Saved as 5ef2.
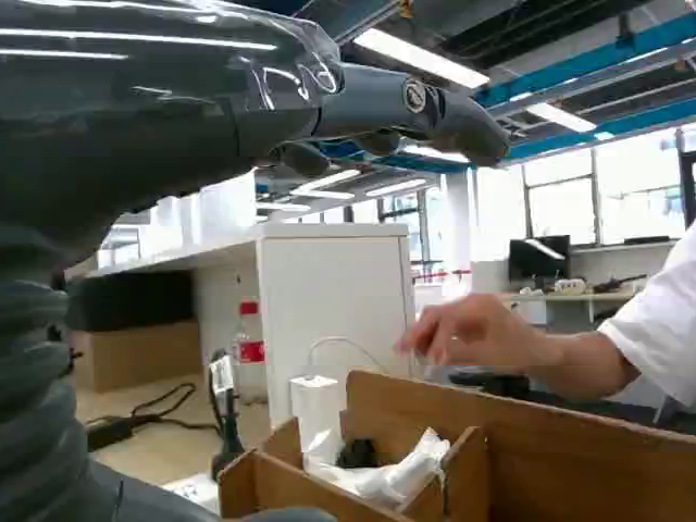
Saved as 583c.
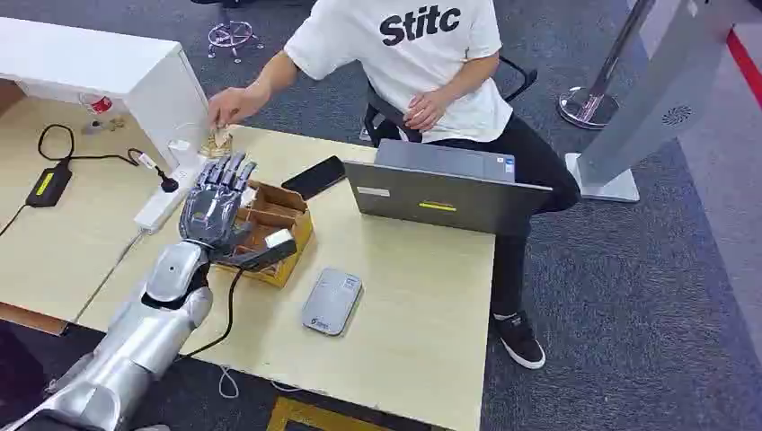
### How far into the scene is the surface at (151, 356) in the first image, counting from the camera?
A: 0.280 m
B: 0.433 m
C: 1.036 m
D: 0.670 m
C

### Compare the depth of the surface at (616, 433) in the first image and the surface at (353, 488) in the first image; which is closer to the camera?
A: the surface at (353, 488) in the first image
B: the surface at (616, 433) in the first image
B

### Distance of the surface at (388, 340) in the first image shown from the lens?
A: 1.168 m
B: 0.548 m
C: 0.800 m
B

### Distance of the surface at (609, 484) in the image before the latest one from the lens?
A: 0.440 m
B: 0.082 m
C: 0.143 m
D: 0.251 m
C

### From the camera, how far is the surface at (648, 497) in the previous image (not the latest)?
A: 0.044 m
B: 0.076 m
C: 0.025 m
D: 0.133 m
D

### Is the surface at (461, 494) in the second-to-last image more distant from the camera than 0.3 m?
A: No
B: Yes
A

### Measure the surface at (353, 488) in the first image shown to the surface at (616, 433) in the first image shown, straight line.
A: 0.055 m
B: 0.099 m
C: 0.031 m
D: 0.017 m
B

